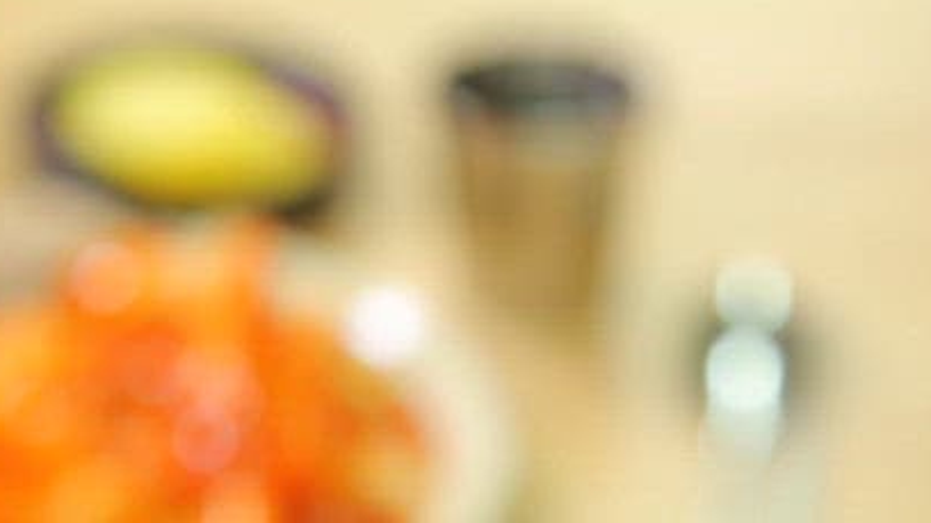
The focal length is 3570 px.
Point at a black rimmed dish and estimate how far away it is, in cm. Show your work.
Pixel: (192, 126)
Edges: (35, 108), (345, 145)
Apparent size = √((345 − 35)² + (145 − 108)²) = 312 px
Physical size ≈ 11.8 cm
Distance from the camera = focal length × physical size ÷ apparent size = 3570 × 11.8 ÷ 312 = 135.0 cm
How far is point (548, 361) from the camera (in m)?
1.27
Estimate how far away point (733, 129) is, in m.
1.41
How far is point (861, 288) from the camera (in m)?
1.31
